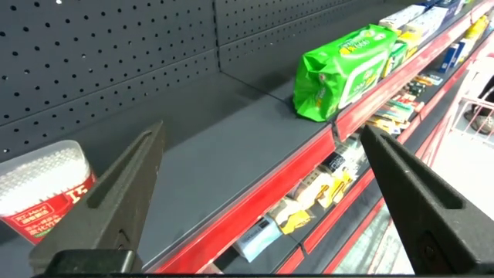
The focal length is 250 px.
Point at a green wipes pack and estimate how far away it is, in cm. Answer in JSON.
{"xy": [343, 69], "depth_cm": 37.0}
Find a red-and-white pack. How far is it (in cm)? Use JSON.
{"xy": [42, 188], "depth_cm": 26.5}
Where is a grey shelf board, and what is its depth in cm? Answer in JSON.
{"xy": [223, 154], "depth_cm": 38.0}
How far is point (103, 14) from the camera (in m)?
0.432
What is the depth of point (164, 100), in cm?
50.4
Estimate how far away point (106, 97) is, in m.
0.480
